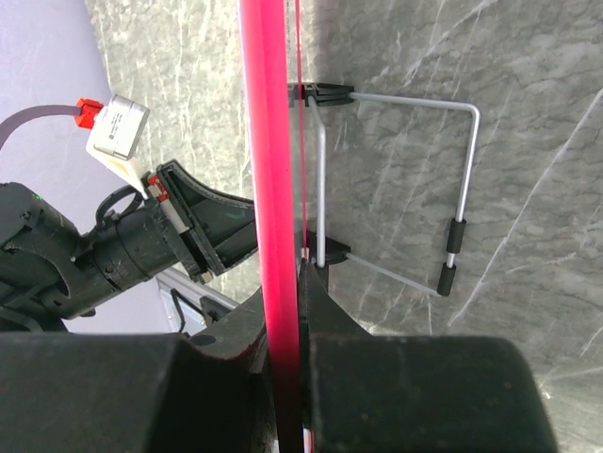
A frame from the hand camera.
pixel column 438, row 70 depth (from camera) (centimeters):
25.0
pixel column 300, row 334 camera distance (centimeters):
7.9
farthest of pixel column 292, row 372 and pixel column 107, row 292:
pixel column 107, row 292
measured depth of pixel column 352, row 272 (centimeters):
37.7
